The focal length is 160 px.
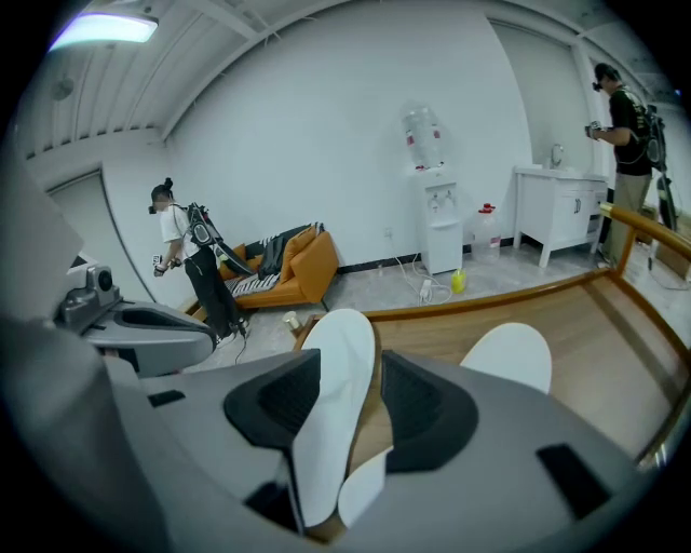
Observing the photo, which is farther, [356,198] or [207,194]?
[207,194]

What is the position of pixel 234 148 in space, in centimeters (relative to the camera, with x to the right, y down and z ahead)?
(-122.9, -131.9, 125.3)

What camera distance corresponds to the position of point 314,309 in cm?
142.9

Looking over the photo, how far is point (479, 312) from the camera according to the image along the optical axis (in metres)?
0.20

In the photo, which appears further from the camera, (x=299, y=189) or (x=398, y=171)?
(x=299, y=189)

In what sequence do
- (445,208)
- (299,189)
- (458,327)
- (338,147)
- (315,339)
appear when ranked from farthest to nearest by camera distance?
1. (299,189)
2. (338,147)
3. (445,208)
4. (315,339)
5. (458,327)

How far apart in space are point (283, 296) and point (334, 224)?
84.1 cm

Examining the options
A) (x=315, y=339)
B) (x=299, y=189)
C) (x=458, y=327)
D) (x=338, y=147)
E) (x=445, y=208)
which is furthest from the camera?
(x=299, y=189)

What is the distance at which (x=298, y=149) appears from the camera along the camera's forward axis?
1228mm

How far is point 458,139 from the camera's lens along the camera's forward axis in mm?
946

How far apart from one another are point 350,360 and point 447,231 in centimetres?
127.3

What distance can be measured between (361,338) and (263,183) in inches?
71.87

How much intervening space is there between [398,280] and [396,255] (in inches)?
11.97

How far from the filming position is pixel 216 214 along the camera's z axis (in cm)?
169.2

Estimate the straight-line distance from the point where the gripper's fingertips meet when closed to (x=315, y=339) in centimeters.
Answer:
14.5

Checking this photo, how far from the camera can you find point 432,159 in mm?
959

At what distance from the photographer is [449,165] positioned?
1.03m

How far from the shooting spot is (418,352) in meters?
0.19

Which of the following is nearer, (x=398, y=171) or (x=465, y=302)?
(x=465, y=302)

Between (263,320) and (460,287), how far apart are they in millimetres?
1775

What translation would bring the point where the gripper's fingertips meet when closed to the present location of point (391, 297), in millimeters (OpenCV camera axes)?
(341, 152, 1175)

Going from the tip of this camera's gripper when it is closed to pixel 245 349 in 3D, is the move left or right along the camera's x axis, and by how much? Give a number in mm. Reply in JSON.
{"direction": "left", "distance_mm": 908}

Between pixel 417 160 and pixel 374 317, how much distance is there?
4.176ft

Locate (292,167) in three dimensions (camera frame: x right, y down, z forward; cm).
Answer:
(-54.9, -98.6, 132.7)

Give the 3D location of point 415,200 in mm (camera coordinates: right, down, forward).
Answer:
(545, -605, 1243)

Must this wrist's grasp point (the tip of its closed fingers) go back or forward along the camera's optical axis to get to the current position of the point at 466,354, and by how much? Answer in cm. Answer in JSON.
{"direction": "forward", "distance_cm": 5.2}

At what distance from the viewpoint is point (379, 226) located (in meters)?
1.50
